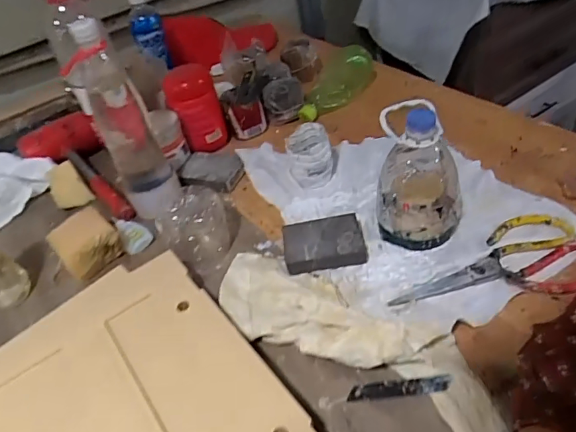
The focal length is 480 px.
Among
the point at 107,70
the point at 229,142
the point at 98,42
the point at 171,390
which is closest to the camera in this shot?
the point at 171,390

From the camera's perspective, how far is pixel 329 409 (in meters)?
0.467

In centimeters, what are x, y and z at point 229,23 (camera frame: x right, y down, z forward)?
(-14.9, -49.2, 122.7)

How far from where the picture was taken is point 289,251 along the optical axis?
23.48 inches

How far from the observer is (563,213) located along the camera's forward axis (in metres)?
0.592

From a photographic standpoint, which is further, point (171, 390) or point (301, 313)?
point (301, 313)

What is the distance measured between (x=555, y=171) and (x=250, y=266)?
433 mm

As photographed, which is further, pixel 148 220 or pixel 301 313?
pixel 148 220

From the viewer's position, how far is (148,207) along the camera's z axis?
28.38 inches

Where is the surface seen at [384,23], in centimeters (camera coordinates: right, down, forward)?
(26.2, -52.6, 131.2)

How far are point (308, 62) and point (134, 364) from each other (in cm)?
67.5

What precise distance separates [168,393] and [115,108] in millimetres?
393

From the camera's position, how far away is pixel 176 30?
102.3cm

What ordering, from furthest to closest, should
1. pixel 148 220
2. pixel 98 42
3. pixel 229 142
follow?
pixel 229 142 > pixel 148 220 > pixel 98 42

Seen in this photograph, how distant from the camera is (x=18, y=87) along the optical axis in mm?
1071

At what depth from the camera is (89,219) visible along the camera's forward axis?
0.658 metres

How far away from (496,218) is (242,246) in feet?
1.091

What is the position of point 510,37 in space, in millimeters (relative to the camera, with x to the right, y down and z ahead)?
(574, -462, 1243)

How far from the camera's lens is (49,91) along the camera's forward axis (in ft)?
3.534

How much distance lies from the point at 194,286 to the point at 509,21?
3.545 ft

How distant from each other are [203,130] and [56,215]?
0.889 feet

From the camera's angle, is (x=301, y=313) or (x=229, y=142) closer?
(x=301, y=313)

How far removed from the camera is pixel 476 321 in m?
0.513
